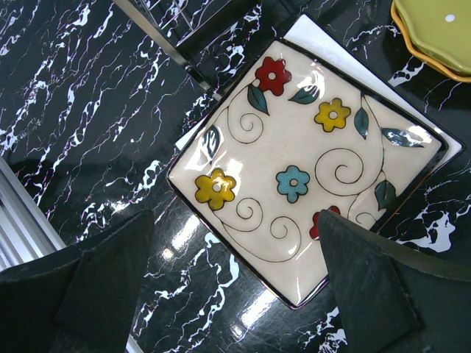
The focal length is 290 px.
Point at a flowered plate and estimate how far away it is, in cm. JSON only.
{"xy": [299, 143], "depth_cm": 30.2}
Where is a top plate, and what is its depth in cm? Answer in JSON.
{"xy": [437, 23], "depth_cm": 27.4}
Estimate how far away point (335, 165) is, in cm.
28.6
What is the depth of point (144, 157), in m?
0.412
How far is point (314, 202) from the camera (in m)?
0.289
